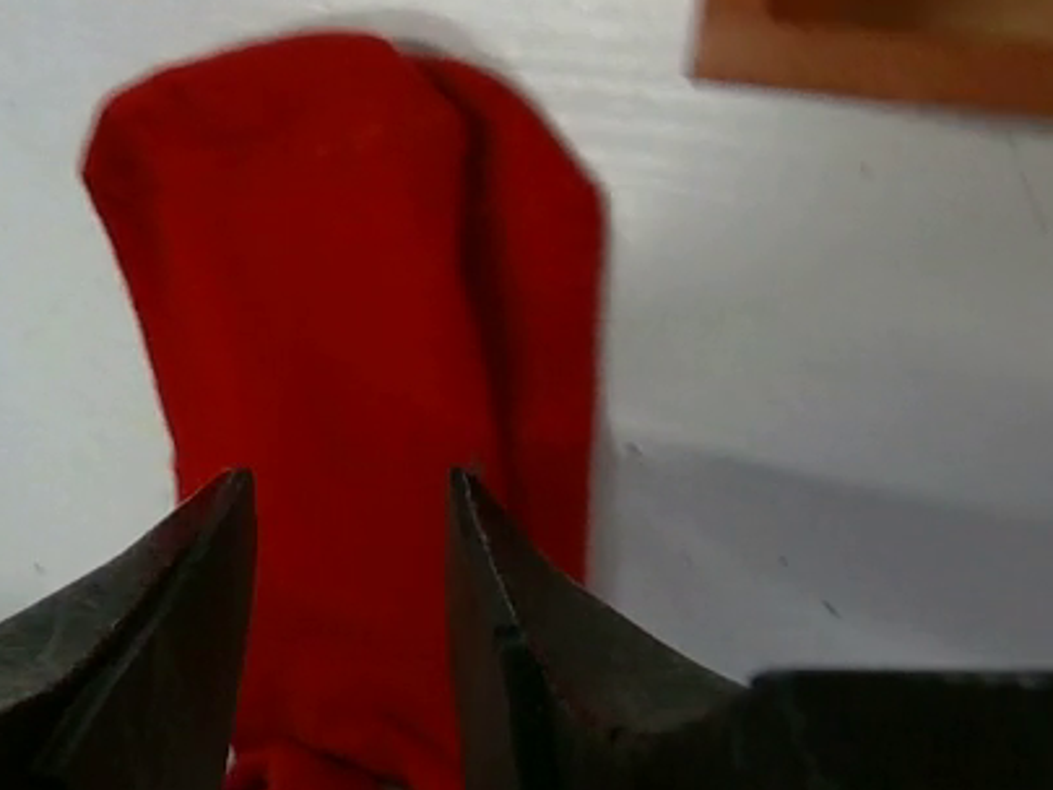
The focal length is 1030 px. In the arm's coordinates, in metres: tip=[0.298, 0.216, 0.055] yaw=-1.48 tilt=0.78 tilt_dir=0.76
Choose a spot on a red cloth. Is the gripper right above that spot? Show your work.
Red cloth: pixel (357, 237)
Going straight down, the gripper lands at: (473, 422)
Error right in the picture ≈ -0.024 m
Error up in the picture ≈ 0.031 m
Picture right, in the arm's axes = (cos(yaw), sin(yaw)) = (cos(-1.48), sin(-1.48)) = (0.091, -0.996)
Picture up, in the arm's axes = (-sin(yaw), cos(yaw)) = (0.996, 0.091)
Move = error right · picture right + error up · picture up = -0.024 · (0.091, -0.996) + 0.031 · (0.996, 0.091) = (0.029, 0.027) m
Target = tip + move = (0.298, 0.216) + (0.029, 0.027) = (0.327, 0.243) m
Distance to move = √(0.029² + 0.027²) = 0.040 m
Lined up (within 0.02 m)? 0.040 ≥ 0.02, so no
